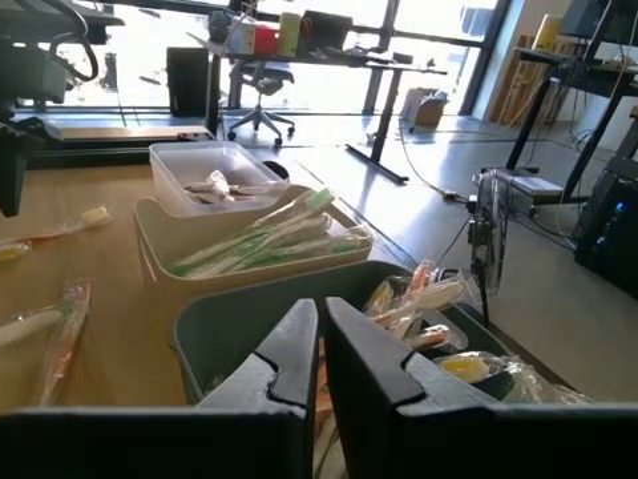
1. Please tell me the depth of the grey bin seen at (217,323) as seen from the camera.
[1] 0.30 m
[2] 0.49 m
[1]
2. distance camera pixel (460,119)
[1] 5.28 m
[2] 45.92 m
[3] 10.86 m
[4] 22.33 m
[1]
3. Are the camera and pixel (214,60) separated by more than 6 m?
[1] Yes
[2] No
[2]
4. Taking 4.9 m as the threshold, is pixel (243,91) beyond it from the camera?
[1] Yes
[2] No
[2]
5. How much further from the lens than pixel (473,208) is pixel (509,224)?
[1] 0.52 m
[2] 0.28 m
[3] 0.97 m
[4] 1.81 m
[3]
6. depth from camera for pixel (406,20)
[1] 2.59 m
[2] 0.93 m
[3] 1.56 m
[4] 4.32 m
[4]
